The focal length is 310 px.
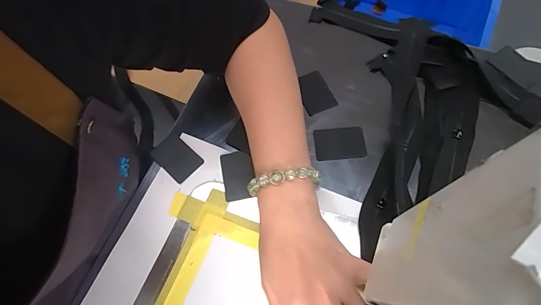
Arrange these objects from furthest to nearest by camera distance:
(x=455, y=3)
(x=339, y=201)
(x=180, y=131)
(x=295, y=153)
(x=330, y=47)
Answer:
1. (x=455, y=3)
2. (x=330, y=47)
3. (x=180, y=131)
4. (x=339, y=201)
5. (x=295, y=153)

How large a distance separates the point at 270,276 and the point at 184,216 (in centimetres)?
11.1

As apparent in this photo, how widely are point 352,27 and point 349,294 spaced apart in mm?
306

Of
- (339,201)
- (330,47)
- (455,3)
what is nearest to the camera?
(339,201)

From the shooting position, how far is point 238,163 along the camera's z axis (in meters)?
0.329

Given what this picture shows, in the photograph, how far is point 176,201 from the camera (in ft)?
1.044

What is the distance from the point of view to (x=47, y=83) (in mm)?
198

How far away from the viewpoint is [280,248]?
24.8cm

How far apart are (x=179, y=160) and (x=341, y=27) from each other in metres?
0.256

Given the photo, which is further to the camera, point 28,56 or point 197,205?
point 197,205

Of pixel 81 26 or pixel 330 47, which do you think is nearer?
pixel 81 26

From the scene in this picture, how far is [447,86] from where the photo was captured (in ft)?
1.131

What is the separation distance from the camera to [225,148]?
0.337 meters

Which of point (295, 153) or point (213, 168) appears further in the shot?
point (213, 168)

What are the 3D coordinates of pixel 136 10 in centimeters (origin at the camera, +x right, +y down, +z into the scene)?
(-8.9, -9.5, 20.8)

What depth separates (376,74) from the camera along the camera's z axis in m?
0.364

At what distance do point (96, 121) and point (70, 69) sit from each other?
0.045 m

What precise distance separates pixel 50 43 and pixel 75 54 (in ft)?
0.053

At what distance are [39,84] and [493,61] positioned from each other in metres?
0.437

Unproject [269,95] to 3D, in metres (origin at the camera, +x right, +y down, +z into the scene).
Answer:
(-0.001, -0.052, 0.287)

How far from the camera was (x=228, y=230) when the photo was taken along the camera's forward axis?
30.3cm

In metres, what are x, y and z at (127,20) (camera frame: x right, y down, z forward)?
(-0.095, -0.087, 0.208)

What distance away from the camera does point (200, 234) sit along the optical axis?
0.303 meters
